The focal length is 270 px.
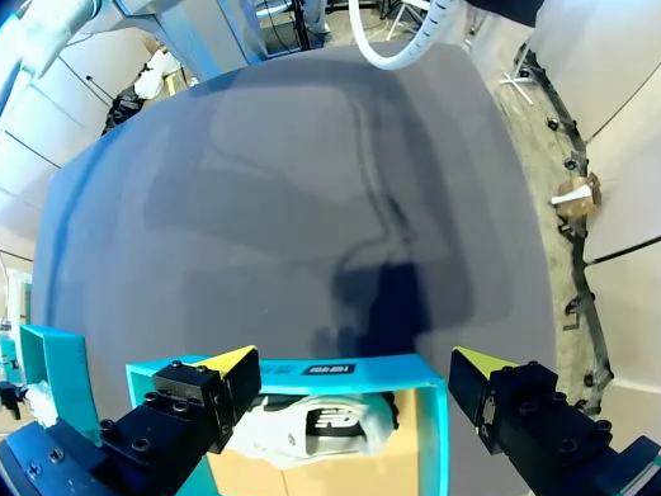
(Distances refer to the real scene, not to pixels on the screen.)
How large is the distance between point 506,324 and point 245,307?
1.279ft

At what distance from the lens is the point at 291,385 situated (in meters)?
0.224

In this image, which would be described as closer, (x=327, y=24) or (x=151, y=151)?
(x=151, y=151)

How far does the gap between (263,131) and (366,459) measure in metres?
0.578

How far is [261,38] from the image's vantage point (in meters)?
0.820

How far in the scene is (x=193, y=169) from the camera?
1.549ft

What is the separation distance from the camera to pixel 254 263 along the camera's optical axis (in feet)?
1.314

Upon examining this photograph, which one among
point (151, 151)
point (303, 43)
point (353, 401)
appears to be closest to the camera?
point (353, 401)

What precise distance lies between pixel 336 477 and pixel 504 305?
364 millimetres

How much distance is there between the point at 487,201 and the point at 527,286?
0.148 meters

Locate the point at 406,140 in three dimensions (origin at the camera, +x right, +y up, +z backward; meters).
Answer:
(0.124, 0.182, -0.411)

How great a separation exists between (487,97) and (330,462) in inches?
28.01

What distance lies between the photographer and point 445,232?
0.364 metres

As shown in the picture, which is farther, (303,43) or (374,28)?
(374,28)

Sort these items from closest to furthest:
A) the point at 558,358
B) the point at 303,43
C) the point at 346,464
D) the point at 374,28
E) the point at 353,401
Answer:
the point at 353,401 < the point at 346,464 < the point at 558,358 < the point at 303,43 < the point at 374,28

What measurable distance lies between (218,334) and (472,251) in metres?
0.407

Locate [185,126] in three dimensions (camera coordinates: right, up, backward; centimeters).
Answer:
(-34.4, 28.1, -51.5)

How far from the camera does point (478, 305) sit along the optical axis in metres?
0.332

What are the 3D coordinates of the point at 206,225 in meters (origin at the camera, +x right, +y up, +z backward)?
(-0.218, 0.040, -0.433)

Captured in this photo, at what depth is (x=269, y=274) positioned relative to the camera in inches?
15.43

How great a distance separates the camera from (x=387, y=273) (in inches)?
14.36

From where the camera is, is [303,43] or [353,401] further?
[303,43]

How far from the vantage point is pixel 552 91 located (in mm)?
1189
